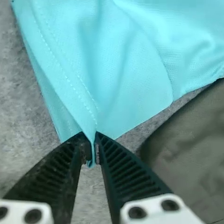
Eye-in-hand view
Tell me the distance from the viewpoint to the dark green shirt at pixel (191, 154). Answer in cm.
21.7 cm

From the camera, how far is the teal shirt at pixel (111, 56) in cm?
15.7 cm

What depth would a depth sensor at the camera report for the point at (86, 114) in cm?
14.9 cm

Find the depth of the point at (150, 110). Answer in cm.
17.4 cm

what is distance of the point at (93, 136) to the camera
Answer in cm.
13.7 cm

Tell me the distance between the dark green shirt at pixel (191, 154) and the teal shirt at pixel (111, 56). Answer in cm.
13.1 cm

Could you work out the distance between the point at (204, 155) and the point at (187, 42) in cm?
12.1 cm

